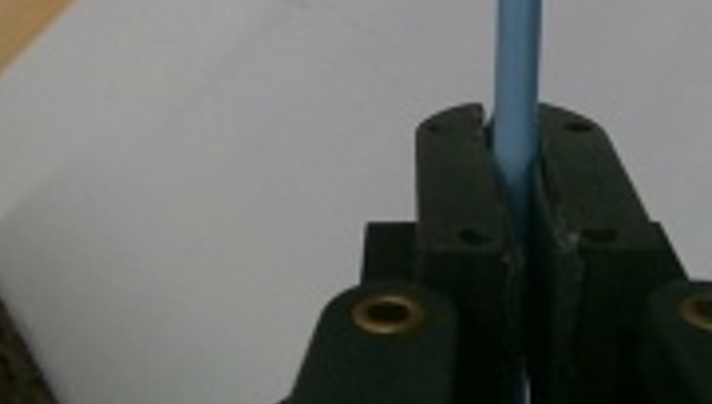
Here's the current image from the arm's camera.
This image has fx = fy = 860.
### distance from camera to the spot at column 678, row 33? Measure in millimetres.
280

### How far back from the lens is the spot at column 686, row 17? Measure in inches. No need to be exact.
11

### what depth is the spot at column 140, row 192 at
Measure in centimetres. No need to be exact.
35

